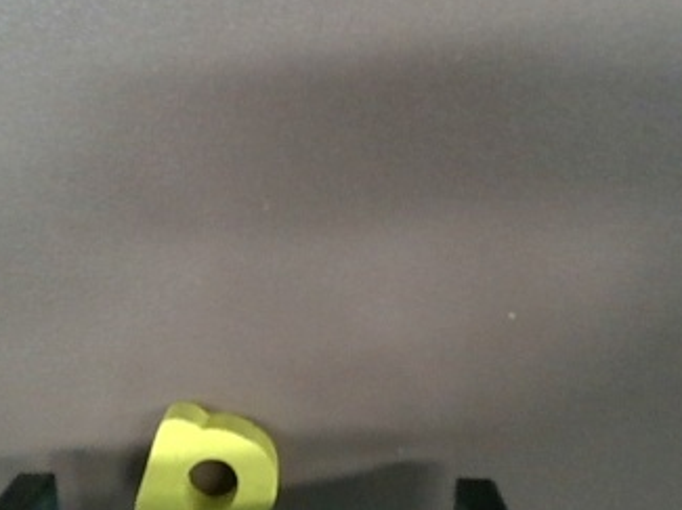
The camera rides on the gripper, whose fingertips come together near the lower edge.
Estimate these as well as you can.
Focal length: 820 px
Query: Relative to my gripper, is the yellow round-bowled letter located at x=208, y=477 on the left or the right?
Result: Left.
